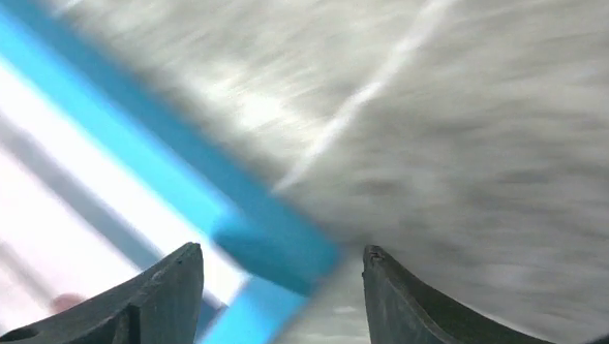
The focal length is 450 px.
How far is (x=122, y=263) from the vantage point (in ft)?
0.643

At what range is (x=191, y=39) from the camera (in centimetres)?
15.0

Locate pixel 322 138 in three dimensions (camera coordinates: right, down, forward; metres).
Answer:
(0.005, -0.010, 0.143)

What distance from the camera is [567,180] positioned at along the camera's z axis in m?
0.116

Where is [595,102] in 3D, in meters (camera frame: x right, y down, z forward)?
(0.069, -0.016, 0.107)

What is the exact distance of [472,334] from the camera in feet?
0.241

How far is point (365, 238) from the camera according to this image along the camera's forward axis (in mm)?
149

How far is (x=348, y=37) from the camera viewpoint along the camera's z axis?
12.7 centimetres

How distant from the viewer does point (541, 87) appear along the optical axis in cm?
11.1

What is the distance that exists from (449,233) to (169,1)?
0.380 feet

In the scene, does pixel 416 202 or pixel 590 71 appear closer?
pixel 590 71

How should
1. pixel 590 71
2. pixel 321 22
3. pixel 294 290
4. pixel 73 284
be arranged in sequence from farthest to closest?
pixel 73 284 → pixel 294 290 → pixel 321 22 → pixel 590 71

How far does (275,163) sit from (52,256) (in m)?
0.141

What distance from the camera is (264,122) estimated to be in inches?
5.89

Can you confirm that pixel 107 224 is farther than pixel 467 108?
Yes

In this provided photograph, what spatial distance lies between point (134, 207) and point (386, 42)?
0.116 m

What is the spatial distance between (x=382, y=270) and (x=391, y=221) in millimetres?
30

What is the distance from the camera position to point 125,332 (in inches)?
3.21

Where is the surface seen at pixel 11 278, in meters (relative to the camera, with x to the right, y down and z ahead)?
(-0.166, 0.060, 0.247)

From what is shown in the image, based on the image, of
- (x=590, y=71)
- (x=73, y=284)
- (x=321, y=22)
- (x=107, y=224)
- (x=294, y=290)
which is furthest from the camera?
(x=73, y=284)

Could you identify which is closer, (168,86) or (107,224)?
(168,86)

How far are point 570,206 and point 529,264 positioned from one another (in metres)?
0.021

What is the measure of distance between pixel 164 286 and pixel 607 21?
0.385ft
